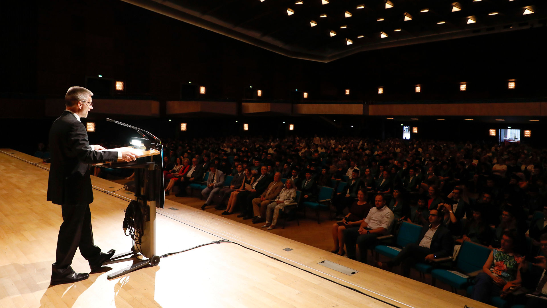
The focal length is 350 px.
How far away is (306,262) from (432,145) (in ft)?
47.1

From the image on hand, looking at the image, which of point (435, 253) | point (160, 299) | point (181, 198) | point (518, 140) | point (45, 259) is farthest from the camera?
point (518, 140)

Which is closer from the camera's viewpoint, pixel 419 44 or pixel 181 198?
pixel 181 198

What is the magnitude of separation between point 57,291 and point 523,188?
7302mm

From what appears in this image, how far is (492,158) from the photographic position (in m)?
11.1

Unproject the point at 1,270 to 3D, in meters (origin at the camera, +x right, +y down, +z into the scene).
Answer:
(-2.07, 0.88, 2.67)

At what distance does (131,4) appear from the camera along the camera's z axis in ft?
54.8

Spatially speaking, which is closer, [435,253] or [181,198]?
[435,253]

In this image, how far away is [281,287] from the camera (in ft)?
8.29

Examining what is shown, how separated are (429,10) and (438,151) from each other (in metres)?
9.47

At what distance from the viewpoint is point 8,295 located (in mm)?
2303

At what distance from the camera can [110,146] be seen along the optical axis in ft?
47.3

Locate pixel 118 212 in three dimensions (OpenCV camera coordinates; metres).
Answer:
(-1.92, 0.72, 4.34)

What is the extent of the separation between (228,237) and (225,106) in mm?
14820

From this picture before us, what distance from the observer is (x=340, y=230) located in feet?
15.7

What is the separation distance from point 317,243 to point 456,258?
6.94ft

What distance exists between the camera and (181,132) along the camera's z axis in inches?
746

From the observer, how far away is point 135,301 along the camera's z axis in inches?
89.7

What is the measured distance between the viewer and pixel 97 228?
3.69 m

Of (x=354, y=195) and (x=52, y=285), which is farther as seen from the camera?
(x=354, y=195)

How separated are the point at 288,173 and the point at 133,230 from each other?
5487 millimetres

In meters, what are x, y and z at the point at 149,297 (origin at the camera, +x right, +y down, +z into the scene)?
(-0.83, 0.95, 2.33)

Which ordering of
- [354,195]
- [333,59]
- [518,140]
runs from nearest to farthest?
[354,195], [518,140], [333,59]
